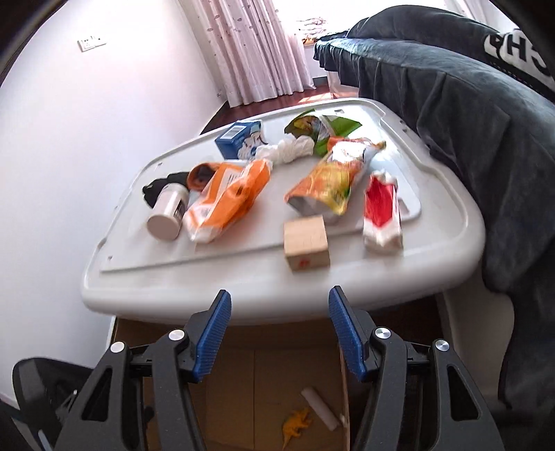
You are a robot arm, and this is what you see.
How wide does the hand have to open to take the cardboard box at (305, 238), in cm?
3.5 centimeters
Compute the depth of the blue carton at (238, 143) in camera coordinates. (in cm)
30.3 centimeters
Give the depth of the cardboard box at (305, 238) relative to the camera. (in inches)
6.7 inches
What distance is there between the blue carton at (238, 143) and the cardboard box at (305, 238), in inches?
8.5 inches
